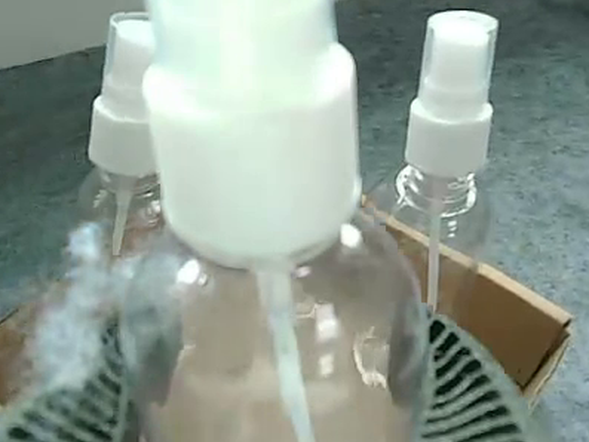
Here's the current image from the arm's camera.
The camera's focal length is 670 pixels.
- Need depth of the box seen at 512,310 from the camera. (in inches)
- Approximately 10.0 in
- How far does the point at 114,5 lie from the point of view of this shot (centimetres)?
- Approximately 39.4 cm
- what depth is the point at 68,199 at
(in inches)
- Approximately 12.8 in
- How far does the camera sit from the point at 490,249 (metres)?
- Approximately 0.315 m
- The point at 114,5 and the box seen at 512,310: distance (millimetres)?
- Approximately 287 mm
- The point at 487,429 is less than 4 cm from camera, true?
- No
